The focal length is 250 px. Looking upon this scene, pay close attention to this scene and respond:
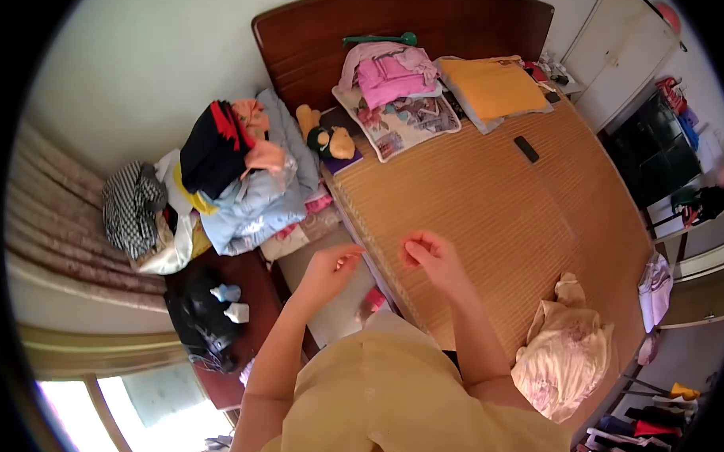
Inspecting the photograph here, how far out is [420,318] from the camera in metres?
0.792

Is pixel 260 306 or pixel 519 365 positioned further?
pixel 260 306

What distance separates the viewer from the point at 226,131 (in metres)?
0.592

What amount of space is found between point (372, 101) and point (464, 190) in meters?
0.512

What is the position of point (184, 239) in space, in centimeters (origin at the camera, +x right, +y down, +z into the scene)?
(-70.9, 5.0, 78.4)

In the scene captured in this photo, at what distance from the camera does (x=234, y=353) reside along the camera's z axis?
0.834 meters

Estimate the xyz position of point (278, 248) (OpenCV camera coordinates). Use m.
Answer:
(-0.357, 0.095, 1.005)

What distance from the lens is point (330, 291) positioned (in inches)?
14.58

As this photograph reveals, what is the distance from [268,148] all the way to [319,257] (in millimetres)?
442

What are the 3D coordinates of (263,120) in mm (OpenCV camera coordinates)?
(-351, -370, 755)

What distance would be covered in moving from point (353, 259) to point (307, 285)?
0.094 meters

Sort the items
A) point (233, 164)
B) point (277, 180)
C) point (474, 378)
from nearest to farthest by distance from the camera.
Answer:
point (474, 378)
point (233, 164)
point (277, 180)

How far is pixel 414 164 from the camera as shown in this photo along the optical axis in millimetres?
943

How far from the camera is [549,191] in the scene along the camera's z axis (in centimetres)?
93.4

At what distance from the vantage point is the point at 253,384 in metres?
0.295

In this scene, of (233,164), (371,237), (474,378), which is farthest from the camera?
(371,237)

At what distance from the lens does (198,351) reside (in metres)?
0.781

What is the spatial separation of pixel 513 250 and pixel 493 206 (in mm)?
202

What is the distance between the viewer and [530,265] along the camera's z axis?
841 mm

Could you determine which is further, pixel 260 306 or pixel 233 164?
pixel 260 306

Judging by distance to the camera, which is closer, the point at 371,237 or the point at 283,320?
the point at 283,320

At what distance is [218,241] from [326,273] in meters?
0.622

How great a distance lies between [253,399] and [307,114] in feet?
3.033
